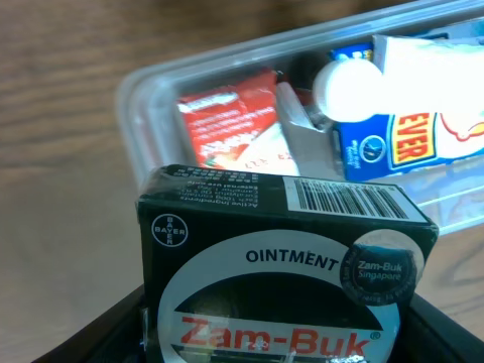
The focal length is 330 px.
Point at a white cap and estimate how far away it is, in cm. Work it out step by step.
Pixel: (348, 90)
Edges: (313, 90), (384, 90)
Span in pixels = 384 - 313 = 71 px
Actual span: about 3.4 cm
Depth = focal length * actual span / span in pixels = 330 * 3.4 / 71 = 15.8 cm
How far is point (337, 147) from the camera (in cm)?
25.8
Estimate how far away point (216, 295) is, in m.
0.069
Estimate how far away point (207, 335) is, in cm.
7.2
